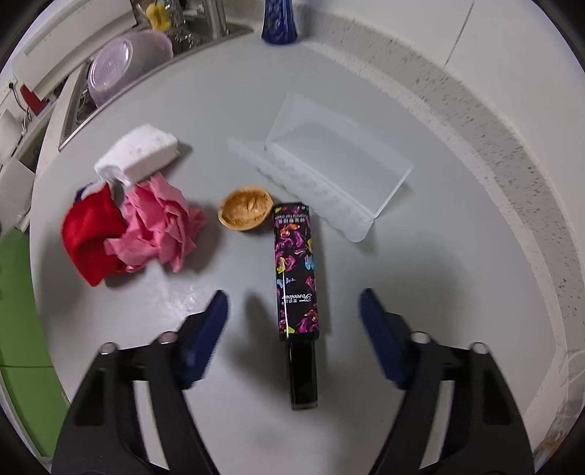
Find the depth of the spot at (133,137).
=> 158 millimeters
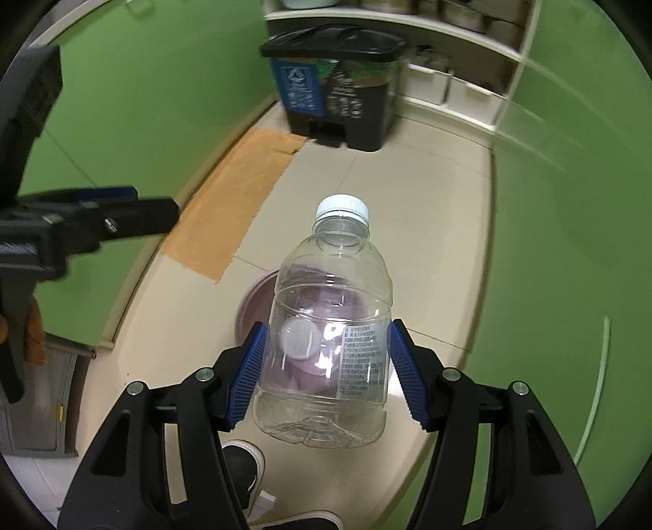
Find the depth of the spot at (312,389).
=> 93 millimeters
